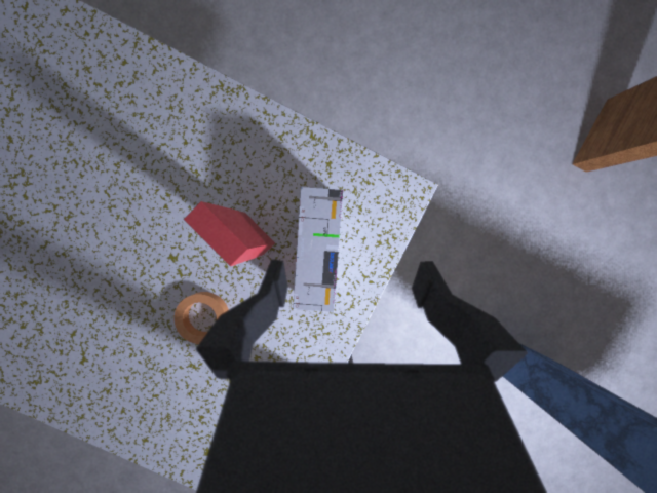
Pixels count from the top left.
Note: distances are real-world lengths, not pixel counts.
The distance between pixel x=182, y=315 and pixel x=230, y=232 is 30.9 cm.
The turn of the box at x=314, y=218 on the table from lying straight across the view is 86°.
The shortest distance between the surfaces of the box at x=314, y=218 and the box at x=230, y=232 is 6.2 cm.
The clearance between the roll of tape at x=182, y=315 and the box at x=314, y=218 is 16.9 cm.
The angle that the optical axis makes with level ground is 87°.
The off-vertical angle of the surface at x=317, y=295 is 90°.
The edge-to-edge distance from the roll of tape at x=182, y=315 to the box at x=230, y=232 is 14.2 cm.
